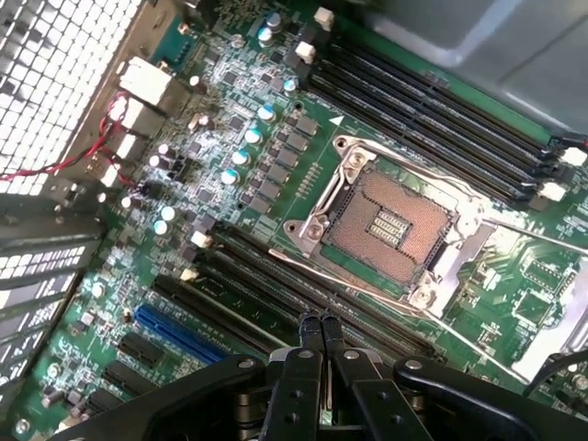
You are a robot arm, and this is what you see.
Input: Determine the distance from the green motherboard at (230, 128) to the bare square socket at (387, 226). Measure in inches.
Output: 4.2 inches
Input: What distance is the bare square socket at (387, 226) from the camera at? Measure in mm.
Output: 204 millimetres
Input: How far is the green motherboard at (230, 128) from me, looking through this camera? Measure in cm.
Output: 21.1 centimetres
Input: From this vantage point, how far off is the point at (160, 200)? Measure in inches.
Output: 8.5 inches
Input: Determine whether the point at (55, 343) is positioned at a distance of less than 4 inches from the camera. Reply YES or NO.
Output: NO
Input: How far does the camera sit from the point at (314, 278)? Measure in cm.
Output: 20.5 centimetres
